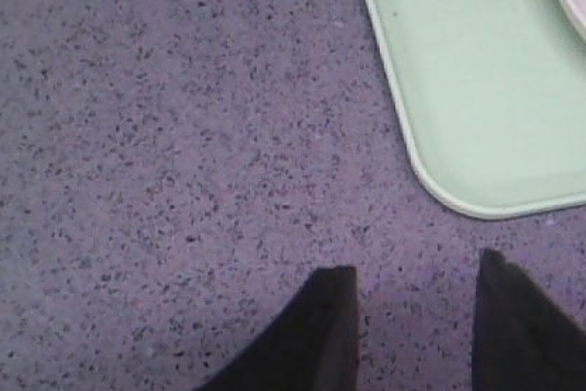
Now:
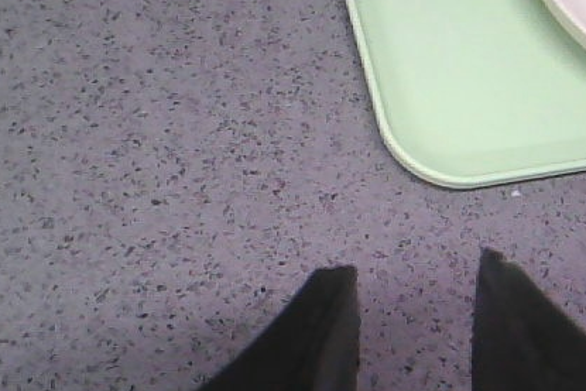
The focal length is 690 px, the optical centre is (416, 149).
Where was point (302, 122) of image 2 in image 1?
[333, 154]
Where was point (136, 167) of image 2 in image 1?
[170, 204]
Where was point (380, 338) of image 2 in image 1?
[416, 374]
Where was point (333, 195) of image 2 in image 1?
[365, 228]
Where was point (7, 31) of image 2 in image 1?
[43, 72]
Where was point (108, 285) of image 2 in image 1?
[144, 325]
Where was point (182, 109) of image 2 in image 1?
[215, 145]
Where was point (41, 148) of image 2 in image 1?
[78, 188]
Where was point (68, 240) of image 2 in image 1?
[105, 280]
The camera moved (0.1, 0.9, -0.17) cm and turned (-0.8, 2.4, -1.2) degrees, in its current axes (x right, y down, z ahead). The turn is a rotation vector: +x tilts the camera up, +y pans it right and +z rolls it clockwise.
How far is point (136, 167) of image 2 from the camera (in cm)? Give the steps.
In image 1: (170, 204)
Lens distortion: small
Without the rotation = (170, 204) rotated by (0.8, -2.4, 1.2) degrees = (136, 190)
Parallax in y = 190 - 167 = 23 px
Pixels from centre = 190 - 149 = 41 px
Depth = (focal length * move down - pixels from centre * move ahead) / parallax = (690 * 0.9 - 41 * (-0.17)) / 23 = (621 - (-6.97)) / 23 = 627.97 / 23 = 27.3 cm
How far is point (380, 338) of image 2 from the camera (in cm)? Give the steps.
In image 1: (416, 374)
Lens distortion: small
Without the rotation = (416, 374) rotated by (0.8, -2.4, 1.2) degrees = (383, 363)
Parallax in y = 363 - 338 = 25 px
Pixels from centre = 363 - 149 = 214 px
Depth = (focal length * move down - pixels from centre * move ahead) / parallax = (690 * 0.9 - 214 * (-0.17)) / 25 = (621 - (-36.38)) / 25 = 657.38 / 25 = 26.3 cm
